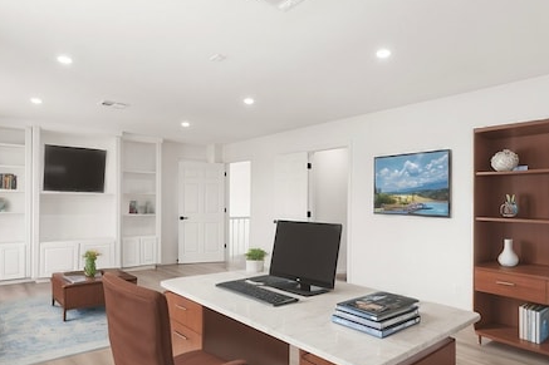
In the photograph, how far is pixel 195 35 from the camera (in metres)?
2.88

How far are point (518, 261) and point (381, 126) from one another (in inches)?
92.1

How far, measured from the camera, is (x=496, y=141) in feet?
12.4

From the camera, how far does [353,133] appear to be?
5.46 meters

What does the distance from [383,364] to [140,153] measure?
23.6 feet

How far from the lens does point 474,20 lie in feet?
8.35

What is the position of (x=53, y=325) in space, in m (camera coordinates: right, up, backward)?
(-2.30, -1.50, -4.01)

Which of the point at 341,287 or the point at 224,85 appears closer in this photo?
the point at 341,287

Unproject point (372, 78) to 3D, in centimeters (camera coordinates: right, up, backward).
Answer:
(96, 101, -376)

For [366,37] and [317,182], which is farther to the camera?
[317,182]

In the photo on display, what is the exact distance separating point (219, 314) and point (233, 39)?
77.6 inches

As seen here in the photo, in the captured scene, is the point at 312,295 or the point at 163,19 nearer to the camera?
the point at 312,295

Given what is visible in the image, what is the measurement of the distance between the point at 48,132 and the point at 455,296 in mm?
6764

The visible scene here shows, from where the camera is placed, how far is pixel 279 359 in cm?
280

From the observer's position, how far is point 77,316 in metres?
4.33

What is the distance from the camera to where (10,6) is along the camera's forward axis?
2.51m

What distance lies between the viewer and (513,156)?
3.48 meters

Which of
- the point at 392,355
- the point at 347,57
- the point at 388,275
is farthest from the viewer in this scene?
the point at 388,275

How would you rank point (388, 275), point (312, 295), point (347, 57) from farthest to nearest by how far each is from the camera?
point (388, 275), point (347, 57), point (312, 295)

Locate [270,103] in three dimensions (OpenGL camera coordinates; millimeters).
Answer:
(-39, 975, -4801)

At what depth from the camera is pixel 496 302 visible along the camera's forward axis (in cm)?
368

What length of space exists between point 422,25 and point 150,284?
528 centimetres

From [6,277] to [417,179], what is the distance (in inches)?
244
